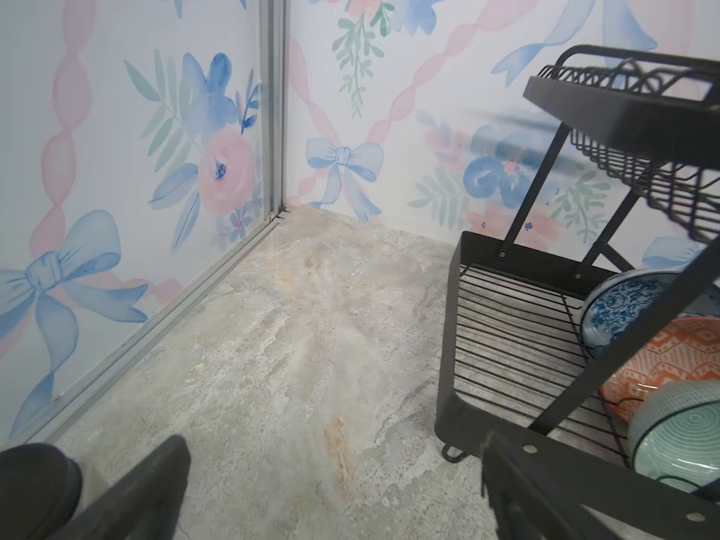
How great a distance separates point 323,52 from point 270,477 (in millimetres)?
531

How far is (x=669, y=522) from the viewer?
220 mm

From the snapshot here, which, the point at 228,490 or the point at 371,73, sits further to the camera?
the point at 371,73

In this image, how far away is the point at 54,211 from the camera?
241 millimetres

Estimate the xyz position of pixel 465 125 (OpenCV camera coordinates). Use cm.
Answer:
(15.7, -20.4, 47.9)

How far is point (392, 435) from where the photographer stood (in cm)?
26.3

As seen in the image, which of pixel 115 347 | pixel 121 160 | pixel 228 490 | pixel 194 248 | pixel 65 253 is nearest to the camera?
pixel 228 490

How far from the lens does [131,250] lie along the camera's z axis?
32.1 centimetres

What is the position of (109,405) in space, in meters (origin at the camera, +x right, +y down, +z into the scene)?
(-0.211, 0.107, 0.235)

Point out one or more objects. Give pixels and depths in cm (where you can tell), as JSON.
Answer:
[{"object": "black-capped bottle", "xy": [4, 491], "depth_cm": 10.5}, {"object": "rack", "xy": [449, 327]}]

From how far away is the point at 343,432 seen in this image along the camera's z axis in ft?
0.842

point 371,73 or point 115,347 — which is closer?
point 115,347

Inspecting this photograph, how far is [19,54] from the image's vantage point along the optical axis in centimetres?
19.7

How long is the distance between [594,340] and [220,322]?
0.436 metres

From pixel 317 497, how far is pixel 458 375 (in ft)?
0.553

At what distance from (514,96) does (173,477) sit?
1.762 feet

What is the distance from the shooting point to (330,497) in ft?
0.715

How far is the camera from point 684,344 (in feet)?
1.055
